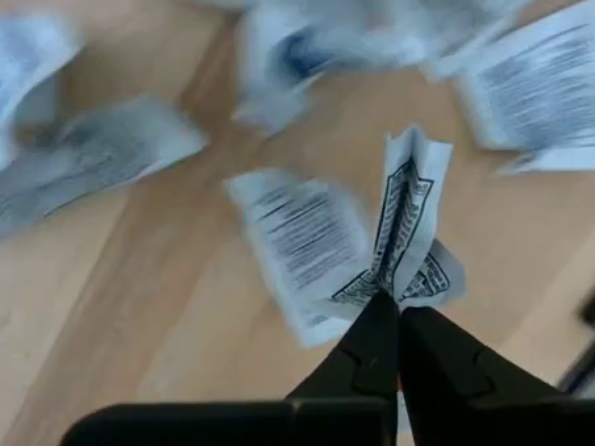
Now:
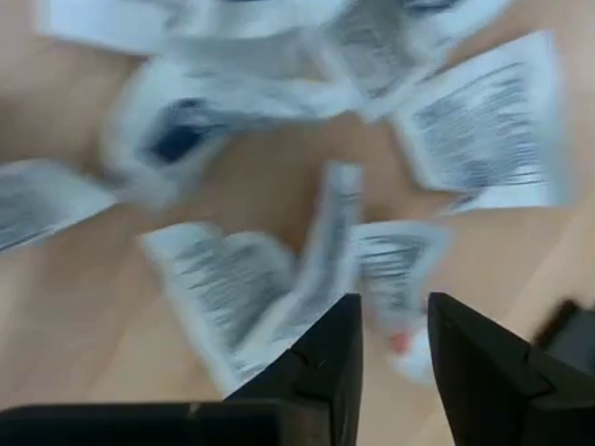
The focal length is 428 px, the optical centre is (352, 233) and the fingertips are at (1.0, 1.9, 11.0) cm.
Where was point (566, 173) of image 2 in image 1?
out of view
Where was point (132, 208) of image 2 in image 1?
[221, 150]
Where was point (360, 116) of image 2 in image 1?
[426, 75]
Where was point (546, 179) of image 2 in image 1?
out of view
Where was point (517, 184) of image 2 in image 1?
[577, 147]
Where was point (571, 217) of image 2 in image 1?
out of view
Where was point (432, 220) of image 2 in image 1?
[491, 179]
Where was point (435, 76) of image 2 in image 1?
[504, 36]
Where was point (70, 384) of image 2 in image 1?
[153, 321]
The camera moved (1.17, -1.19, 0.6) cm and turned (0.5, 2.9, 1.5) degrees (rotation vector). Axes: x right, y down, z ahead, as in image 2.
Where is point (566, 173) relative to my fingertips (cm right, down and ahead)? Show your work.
In image 1: out of view, so can't triangulate
Depth by eye ≈ 12.3 cm
Right of the camera = (x - centre x) * depth / focal length = (566 - 352) * 12.3 / 428 = 6.2 cm
Down from the camera = (y - centre y) * depth / focal length = (173 - 233) * 12.3 / 428 = -1.7 cm
From the fingertips = (right, down, depth) - fingertips = (6.2, -1.7, 12.3) - (1.0, 1.9, 11.0) = (5.2, -3.6, 1.3) cm
Between the fingers? no
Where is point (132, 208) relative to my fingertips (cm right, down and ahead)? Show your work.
In image 1: (221, 150)
Lens distortion: small
With the camera's turn undone = (221, 150) rotated by (-0.5, -2.9, -1.5) degrees = (195, 156)
Parallax in x = 195 - 132 = 63 px
Pixels from centre = 195 - 352 = -157 px
Depth = (focal length * move right - pixels from centre * move ahead) / parallax = (428 * 1.17 - (-157) * 0.6) / 63 = (500.76 - (-94.2)) / 63 = 594.96 / 63 = 9.4 cm
Right of the camera = (x - centre x) * depth / focal length = (132 - 352) * 9.4 / 428 = -4.8 cm
Down from the camera = (y - centre y) * depth / focal length = (208 - 233) * 9.4 / 428 = -0.5 cm
From the fingertips = (right, down, depth) - fingertips = (-4.8, -0.5, 9.4) - (1.0, 1.9, 11.0) = (-5.8, -2.4, -1.6) cm
Between the fingers? no
